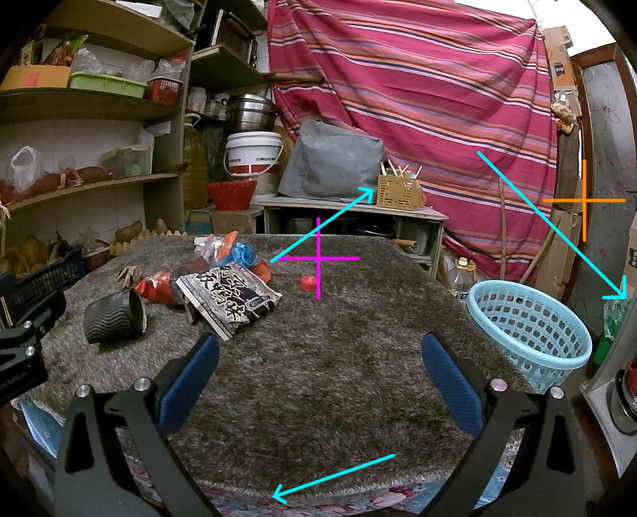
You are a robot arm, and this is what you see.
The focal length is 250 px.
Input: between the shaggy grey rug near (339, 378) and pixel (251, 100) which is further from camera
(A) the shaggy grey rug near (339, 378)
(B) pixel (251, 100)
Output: (B) pixel (251, 100)
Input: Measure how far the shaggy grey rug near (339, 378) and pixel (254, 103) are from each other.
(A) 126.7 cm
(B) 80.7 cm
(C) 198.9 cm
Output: (A) 126.7 cm
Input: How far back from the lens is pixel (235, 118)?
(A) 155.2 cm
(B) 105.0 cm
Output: (B) 105.0 cm
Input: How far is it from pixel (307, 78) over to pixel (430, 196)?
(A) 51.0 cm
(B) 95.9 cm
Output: (B) 95.9 cm
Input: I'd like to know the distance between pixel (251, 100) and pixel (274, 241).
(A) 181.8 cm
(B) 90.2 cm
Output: (B) 90.2 cm
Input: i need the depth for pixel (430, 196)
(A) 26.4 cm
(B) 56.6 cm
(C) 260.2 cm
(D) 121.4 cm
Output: (D) 121.4 cm
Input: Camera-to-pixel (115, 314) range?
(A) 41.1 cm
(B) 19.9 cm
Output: (B) 19.9 cm
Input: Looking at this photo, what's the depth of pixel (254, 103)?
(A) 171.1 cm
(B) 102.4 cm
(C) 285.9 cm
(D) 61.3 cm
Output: (B) 102.4 cm
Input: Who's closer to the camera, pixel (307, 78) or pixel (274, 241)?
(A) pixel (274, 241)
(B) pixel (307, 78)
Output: (A) pixel (274, 241)
